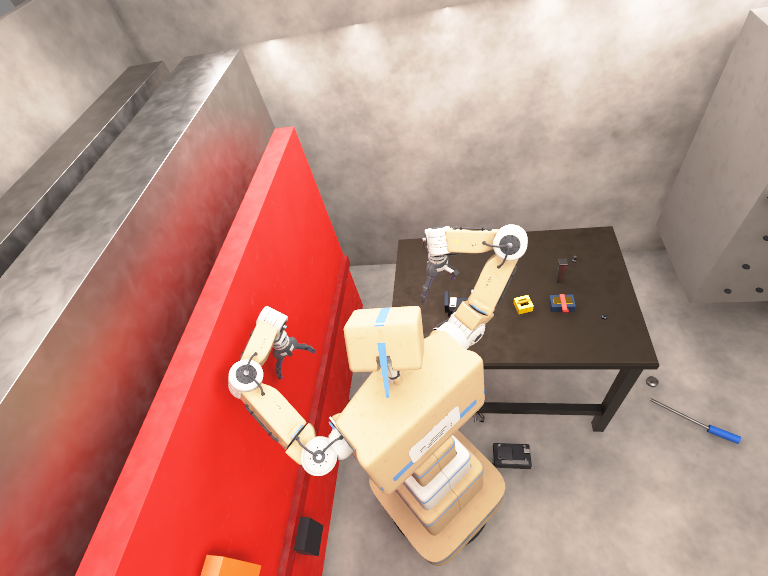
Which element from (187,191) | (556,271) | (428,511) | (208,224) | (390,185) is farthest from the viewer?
(390,185)

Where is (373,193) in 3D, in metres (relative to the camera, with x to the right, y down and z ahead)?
(-0.065, -0.587, 2.591)

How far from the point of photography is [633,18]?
5.665ft

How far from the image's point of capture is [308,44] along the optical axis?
192.8 cm

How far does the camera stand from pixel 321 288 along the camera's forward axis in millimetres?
2026

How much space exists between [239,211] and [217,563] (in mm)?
1063

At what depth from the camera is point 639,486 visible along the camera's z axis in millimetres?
1959

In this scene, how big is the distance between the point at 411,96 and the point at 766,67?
1392 mm

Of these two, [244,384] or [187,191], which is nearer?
[244,384]

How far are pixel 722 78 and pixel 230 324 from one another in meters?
2.25

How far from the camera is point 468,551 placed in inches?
75.87

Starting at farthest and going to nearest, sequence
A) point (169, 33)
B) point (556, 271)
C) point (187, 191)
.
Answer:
1. point (169, 33)
2. point (556, 271)
3. point (187, 191)

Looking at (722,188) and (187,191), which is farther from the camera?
(722,188)

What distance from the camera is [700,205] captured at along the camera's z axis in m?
2.01

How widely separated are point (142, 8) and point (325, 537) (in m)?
2.55

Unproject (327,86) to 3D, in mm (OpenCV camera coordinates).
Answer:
(-281, -1004, 2077)

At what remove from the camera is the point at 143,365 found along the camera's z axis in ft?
3.68

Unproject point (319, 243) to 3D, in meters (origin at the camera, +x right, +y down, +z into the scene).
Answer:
(-0.313, -0.216, 2.023)

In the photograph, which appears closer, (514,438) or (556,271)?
(556,271)

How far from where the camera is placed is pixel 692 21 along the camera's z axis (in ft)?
5.63

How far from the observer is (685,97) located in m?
1.96

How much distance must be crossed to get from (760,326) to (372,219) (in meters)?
2.31

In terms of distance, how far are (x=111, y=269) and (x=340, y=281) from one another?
130.5cm
